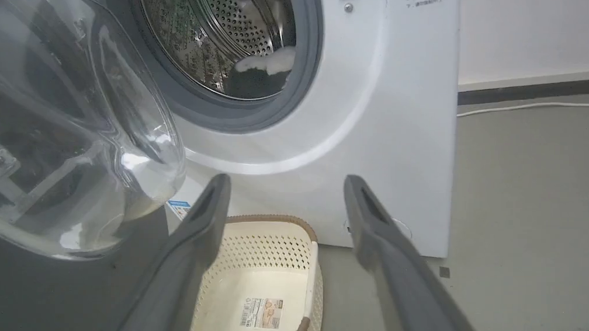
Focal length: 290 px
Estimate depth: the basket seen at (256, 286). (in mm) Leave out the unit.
598
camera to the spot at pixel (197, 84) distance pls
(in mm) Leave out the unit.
536
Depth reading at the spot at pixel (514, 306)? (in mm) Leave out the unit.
456
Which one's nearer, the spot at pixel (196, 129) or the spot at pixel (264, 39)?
spot at pixel (196, 129)
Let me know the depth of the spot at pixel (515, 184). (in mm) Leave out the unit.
620
